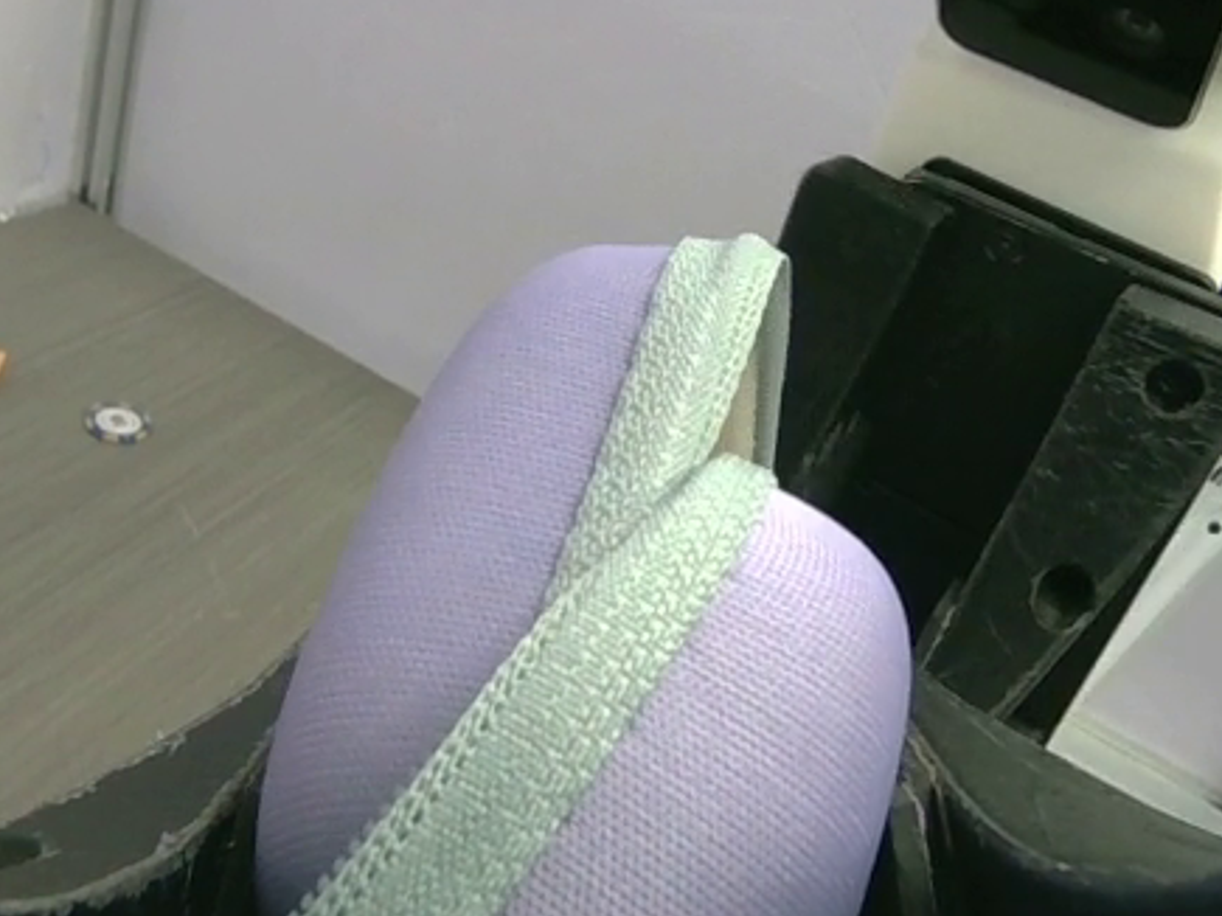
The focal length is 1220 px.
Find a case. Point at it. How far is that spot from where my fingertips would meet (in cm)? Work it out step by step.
Where the fingertips would meet: pixel (597, 620), depth ≈ 14.9 cm
Case: pixel (582, 717), depth ≈ 7.8 cm
Forward = object depth - fingertip depth = 7.8 - 14.9 = -7.1 cm
Right of the fingertips ≈ 0.1 cm
Down from the fingertips ≈ -0.2 cm
Straight-line distance = √(forward² + right² + down²) = √((-7.1)² + 0.1² + (-0.2)²) = 7.1 cm
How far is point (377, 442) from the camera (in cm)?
85.5
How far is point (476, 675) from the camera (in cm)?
8.4
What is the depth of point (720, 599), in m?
0.08
